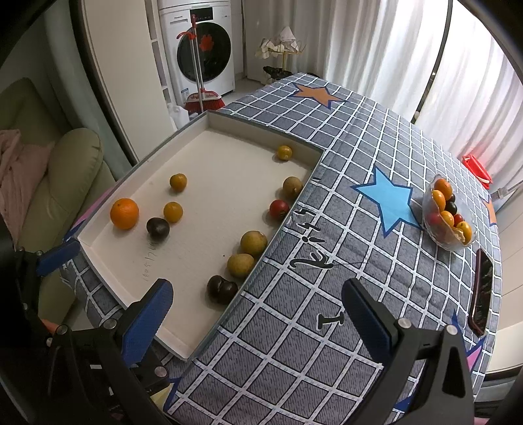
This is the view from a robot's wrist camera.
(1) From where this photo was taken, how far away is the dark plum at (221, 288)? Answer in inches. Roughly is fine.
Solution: 7 in
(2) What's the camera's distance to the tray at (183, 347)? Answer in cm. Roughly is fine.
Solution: 16 cm
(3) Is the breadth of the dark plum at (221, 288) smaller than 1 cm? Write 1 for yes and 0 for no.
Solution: 0
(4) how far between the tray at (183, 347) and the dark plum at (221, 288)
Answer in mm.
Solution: 72 mm
